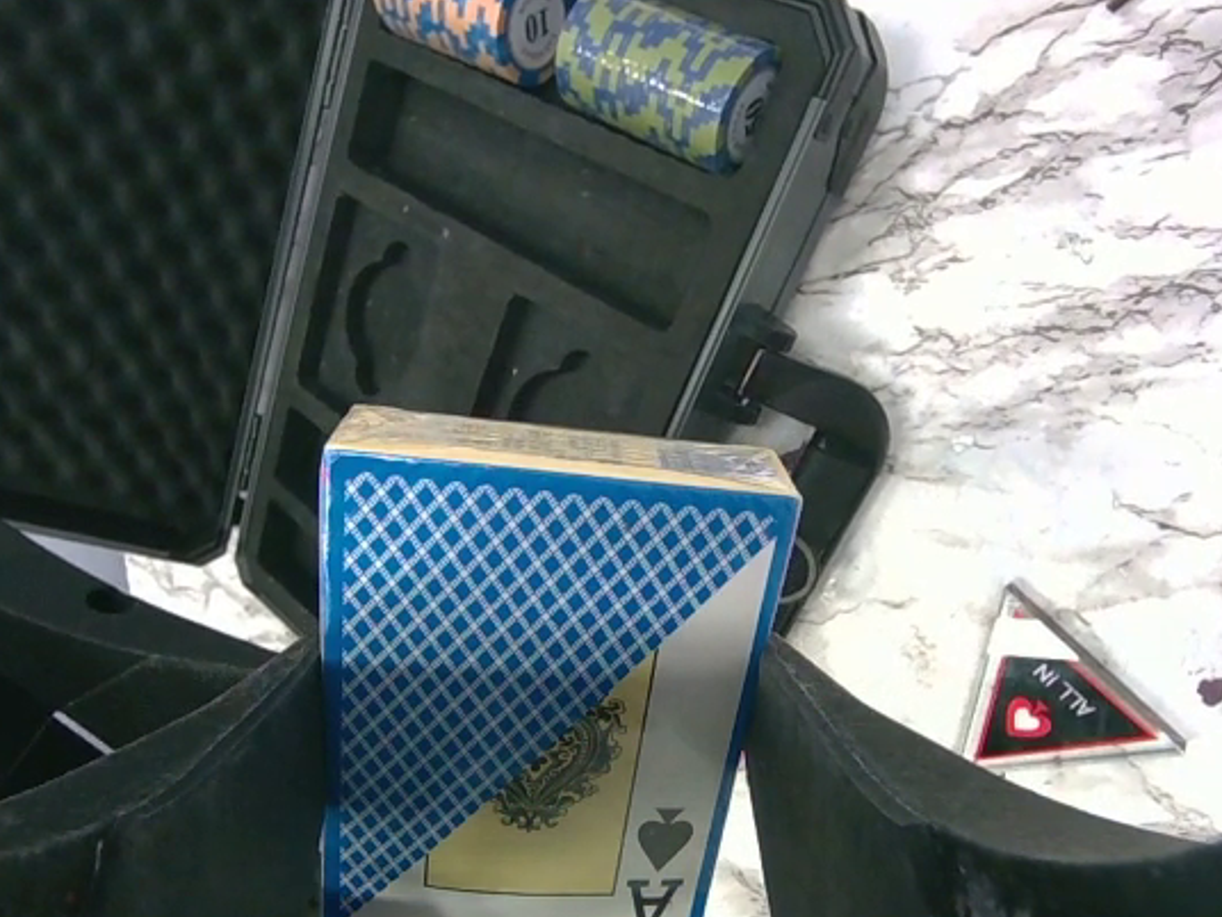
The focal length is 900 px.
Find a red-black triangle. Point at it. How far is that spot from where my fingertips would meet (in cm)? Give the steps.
Where the fingertips would meet: pixel (548, 655), depth ≈ 14.9 cm
Red-black triangle: pixel (1049, 708), depth ≈ 29.4 cm
Ahead = object depth − fingertip depth = 29.4 − 14.9 = 14.5 cm
Right of the fingertips ≈ 16.0 cm
Down from the fingertips ≈ 3.7 cm
Total distance = √(ahead² + right² + down²) = √(14.5² + 16.0² + 3.7²) = 21.9 cm
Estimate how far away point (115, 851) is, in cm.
7.1
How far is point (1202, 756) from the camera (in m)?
0.28
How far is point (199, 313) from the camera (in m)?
0.43
